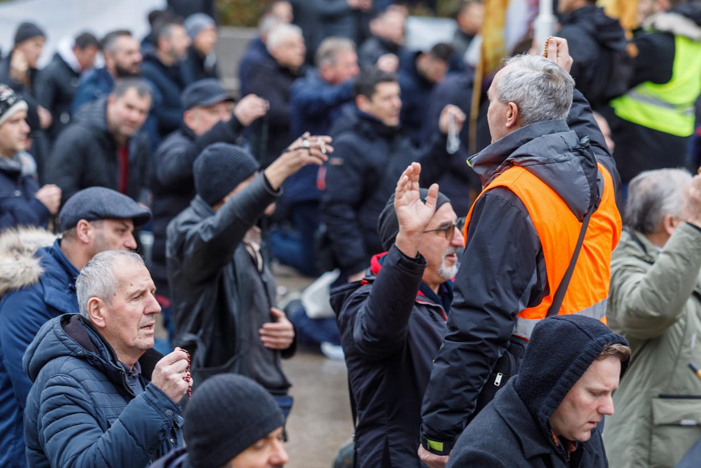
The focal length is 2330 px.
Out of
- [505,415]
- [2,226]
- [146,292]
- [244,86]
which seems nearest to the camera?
[505,415]

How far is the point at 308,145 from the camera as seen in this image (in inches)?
427

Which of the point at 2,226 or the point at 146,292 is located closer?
the point at 146,292

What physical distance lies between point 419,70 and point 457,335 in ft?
50.4

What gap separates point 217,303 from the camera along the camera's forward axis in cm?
1170

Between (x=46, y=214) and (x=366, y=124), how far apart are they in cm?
394

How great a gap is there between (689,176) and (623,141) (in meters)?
4.23

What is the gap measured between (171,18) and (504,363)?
15.5 meters

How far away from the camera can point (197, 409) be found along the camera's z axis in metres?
6.18

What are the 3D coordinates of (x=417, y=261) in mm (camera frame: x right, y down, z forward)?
(239, 99, 8288)

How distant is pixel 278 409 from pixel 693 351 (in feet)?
14.7

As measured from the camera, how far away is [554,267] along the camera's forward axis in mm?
8213

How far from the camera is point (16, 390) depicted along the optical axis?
941 cm

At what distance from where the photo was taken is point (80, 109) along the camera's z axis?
675 inches

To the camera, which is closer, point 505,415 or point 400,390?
point 505,415

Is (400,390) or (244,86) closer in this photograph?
(400,390)

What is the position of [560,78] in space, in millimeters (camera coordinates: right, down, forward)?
(761, -563, 8443)

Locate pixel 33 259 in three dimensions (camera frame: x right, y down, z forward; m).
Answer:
(-1.35, 0.11, 9.96)

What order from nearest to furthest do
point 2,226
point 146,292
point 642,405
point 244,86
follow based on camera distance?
point 146,292 → point 642,405 → point 2,226 → point 244,86

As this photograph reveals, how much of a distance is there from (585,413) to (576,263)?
154cm

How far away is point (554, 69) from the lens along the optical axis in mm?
8435

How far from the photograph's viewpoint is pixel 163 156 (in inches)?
605

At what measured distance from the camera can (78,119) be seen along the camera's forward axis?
1602 cm
